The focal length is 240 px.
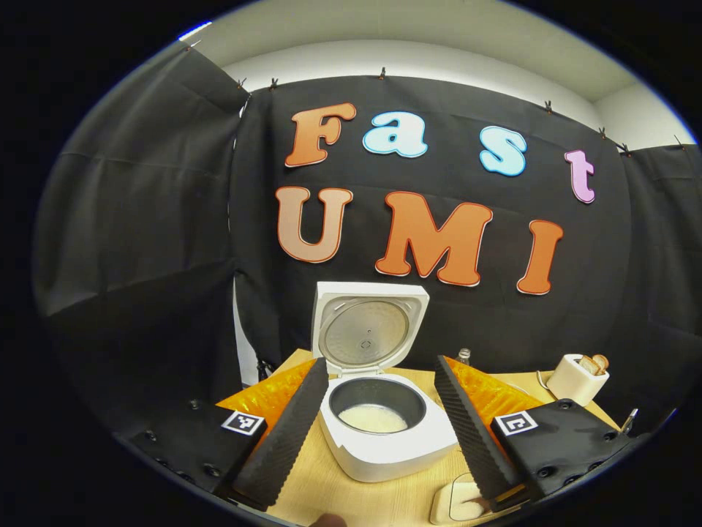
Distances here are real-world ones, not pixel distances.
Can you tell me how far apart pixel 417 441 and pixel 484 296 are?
1.927 ft

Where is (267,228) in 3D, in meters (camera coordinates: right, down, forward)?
(-0.335, -0.158, 0.878)

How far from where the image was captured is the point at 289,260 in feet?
2.834

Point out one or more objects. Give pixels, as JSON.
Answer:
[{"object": "pale container", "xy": [458, 505]}, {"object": "white toaster", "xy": [577, 377]}, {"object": "white rice cooker", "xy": [385, 446]}]

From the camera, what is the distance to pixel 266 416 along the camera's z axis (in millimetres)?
77

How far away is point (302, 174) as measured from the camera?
30.49 inches

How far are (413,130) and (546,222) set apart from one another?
1.941 feet

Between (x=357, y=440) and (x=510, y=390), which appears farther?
(x=357, y=440)

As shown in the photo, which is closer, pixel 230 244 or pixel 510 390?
pixel 510 390

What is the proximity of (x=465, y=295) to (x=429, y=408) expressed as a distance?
46.3cm

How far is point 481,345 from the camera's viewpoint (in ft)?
2.285

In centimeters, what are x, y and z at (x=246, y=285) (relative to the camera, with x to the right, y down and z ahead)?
(-45.1, 10.2, 92.5)

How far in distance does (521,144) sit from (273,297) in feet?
3.928

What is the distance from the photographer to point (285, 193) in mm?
807

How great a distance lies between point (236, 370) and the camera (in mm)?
936

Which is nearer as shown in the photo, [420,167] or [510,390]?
[510,390]

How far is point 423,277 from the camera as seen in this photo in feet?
2.350

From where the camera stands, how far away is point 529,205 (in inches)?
23.43
